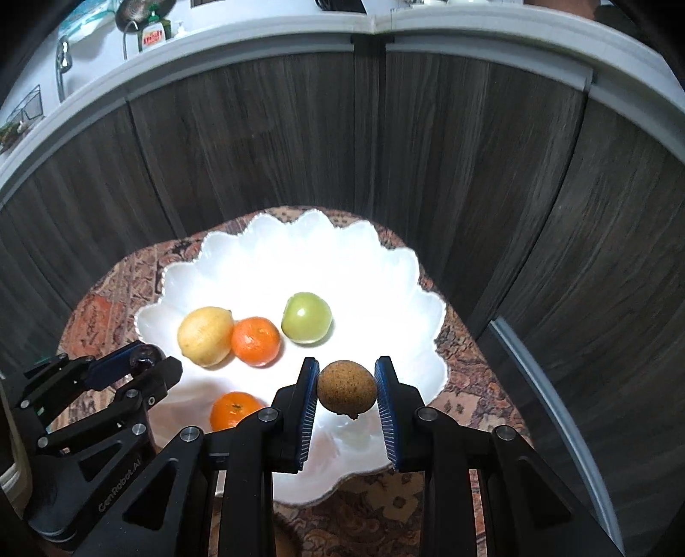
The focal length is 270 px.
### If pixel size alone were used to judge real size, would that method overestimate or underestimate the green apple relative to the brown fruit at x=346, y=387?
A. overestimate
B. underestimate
B

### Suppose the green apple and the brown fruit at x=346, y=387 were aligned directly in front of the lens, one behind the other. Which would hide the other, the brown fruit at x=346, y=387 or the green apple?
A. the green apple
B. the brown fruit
B

